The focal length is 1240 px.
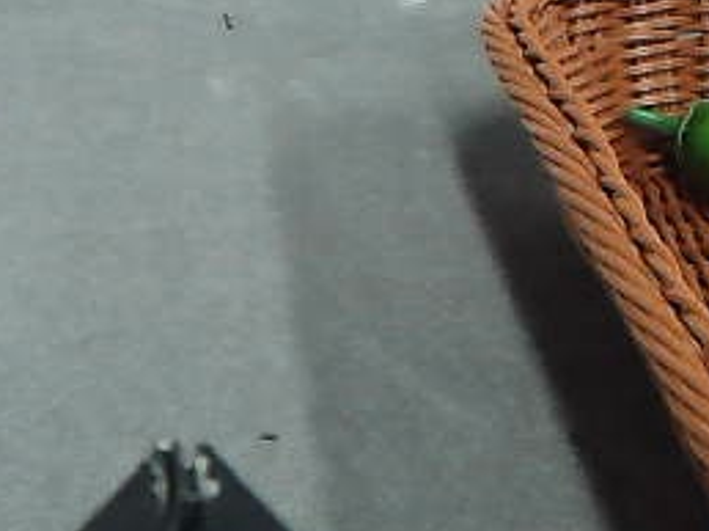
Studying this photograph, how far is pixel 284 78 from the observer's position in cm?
46.8

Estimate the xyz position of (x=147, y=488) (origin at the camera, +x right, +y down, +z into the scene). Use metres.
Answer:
(-0.020, 0.021, 0.117)

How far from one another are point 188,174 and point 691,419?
21.9 centimetres

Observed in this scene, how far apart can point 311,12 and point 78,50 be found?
0.099 m

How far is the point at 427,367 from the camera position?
0.332m

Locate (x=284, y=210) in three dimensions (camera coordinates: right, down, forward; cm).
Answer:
(-2.2, -1.7, 39.2)

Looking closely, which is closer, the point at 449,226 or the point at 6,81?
the point at 449,226

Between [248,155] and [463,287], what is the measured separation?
0.323 ft

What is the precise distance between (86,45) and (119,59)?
0.75 inches

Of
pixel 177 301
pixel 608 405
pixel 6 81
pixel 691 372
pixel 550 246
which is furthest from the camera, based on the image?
pixel 6 81

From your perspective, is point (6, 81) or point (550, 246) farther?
point (6, 81)

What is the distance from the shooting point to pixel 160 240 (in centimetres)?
37.7

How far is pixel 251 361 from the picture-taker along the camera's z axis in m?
0.331

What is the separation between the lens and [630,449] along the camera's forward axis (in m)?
0.310

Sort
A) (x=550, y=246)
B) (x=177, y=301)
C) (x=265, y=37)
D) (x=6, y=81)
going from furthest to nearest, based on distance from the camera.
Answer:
(x=265, y=37)
(x=6, y=81)
(x=550, y=246)
(x=177, y=301)

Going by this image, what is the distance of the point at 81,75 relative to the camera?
46.7 cm

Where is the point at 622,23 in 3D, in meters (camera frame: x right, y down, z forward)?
(0.079, -0.073, 0.389)

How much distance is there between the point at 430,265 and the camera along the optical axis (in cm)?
37.0

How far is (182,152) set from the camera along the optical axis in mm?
421

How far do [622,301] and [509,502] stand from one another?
6.1 centimetres

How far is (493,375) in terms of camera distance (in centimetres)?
33.1

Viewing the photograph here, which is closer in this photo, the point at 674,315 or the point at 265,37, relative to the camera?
the point at 674,315

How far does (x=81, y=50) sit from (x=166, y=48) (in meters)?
0.034
